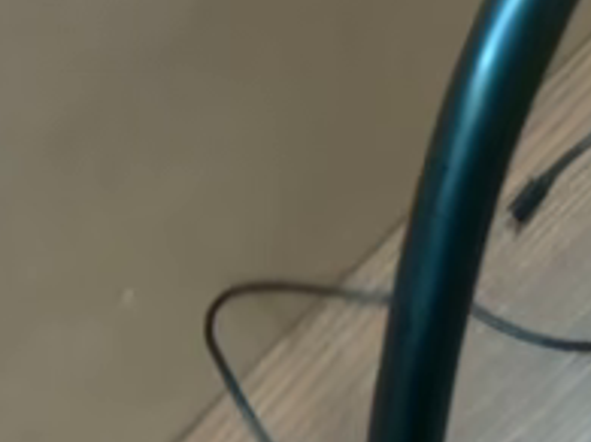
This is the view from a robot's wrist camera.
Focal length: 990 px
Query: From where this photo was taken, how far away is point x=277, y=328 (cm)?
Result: Its depth is about 55.8 cm.
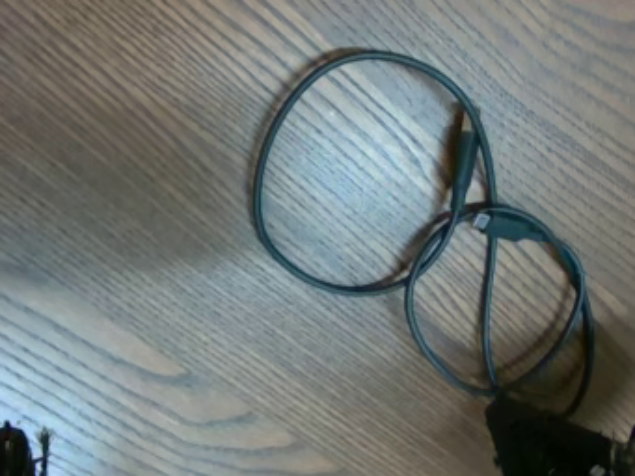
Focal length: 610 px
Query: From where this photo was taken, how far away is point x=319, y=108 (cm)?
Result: Its depth is about 27.8 cm.
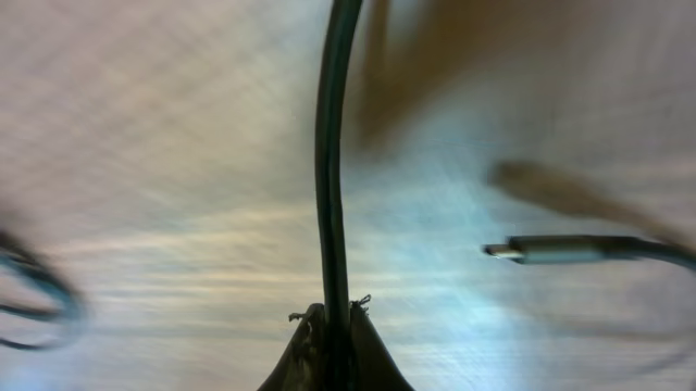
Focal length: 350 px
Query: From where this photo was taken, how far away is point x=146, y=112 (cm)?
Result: Its depth is about 12.6 cm.
